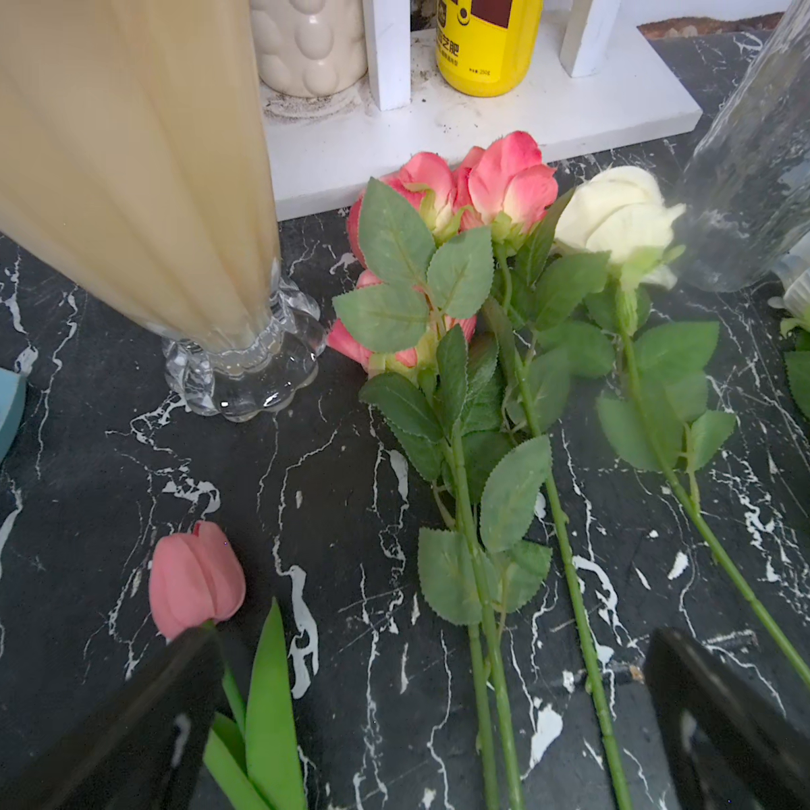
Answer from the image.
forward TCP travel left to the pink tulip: 3.0 inches
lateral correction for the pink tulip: left
